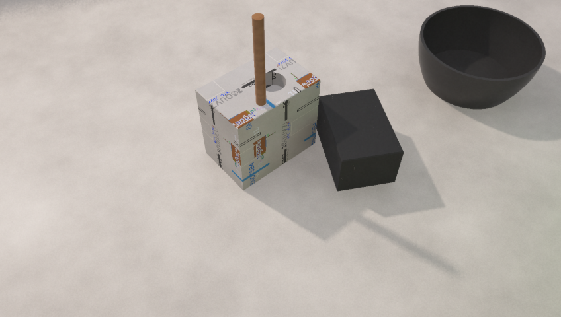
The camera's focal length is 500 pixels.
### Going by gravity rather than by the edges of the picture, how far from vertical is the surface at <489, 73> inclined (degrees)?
approx. 90 deg

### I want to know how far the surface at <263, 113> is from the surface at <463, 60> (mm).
approx. 243 mm

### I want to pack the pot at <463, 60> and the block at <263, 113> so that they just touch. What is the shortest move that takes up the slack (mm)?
approx. 114 mm

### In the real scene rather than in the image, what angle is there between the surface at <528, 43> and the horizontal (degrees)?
approx. 81 deg

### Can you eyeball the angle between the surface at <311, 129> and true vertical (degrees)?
approx. 0 deg

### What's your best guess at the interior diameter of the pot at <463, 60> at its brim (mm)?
approx. 101 mm

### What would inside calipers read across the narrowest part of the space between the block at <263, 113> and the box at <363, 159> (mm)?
approx. 5 mm

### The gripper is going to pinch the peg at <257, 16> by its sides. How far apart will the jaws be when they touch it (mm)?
approx. 7 mm

